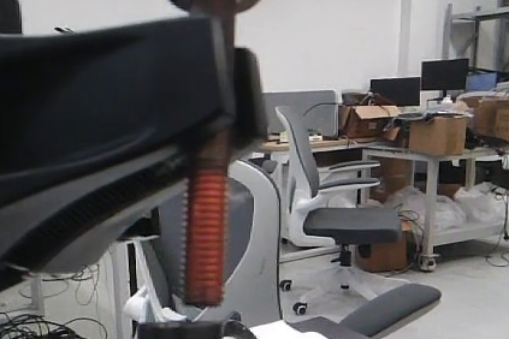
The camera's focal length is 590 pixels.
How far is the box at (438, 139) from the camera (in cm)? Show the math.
True size ≈ 20.0 cm
Endpoints: (438, 117), (438, 155)
Size in pixels = 155 - 117 = 38 px
Distance = focal length * true size / size in pixels = 590 * 20.0 / 38 = 310.5 cm
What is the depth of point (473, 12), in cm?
580.2
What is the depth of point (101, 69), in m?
0.125
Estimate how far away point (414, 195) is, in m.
3.406
